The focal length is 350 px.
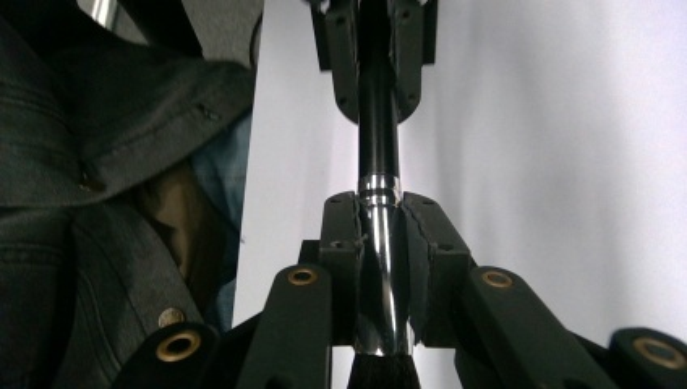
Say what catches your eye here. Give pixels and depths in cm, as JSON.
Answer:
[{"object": "silver ferrule", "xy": [378, 243], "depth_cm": 8.7}]

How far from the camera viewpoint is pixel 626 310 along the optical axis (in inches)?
6.37

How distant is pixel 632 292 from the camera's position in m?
0.163

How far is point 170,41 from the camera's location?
428mm

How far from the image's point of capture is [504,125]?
0.632ft

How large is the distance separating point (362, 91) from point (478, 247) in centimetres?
11.5

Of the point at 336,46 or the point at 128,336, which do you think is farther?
the point at 128,336

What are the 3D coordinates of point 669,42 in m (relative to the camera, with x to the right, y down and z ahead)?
(0.178, -0.083, 0.192)

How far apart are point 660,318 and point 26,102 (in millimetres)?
366

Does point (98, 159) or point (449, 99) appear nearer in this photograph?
point (449, 99)

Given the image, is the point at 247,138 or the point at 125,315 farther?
the point at 247,138

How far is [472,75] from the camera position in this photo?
203 millimetres

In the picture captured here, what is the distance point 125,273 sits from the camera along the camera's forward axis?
0.855 ft

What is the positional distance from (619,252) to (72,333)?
342mm

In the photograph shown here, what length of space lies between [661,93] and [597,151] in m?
0.048

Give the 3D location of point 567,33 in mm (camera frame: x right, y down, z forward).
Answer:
(130, -93, 201)

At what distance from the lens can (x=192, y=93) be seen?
0.307m

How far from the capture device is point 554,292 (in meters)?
0.168
